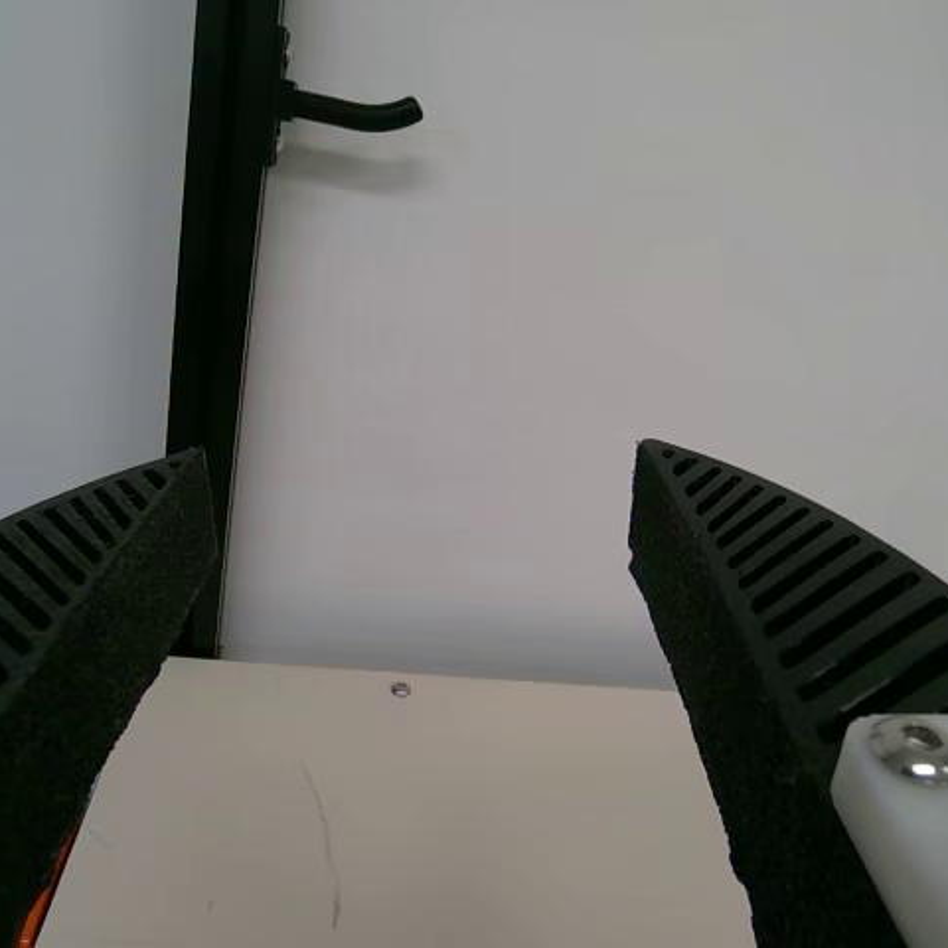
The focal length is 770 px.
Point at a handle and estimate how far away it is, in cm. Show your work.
Pixel: (354, 111)
Edge pixels: (281, 99), (421, 119)
Size in the image = √((421 - 281)² + (119 - 99)²) = 141 px
True size ≈ 9.0 cm
Depth = focal length × true size / size in the image = 770 × 9.0 / 141 = 49.1 cm
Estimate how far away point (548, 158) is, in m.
0.534
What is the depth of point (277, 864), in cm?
39.1
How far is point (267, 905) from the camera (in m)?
0.369
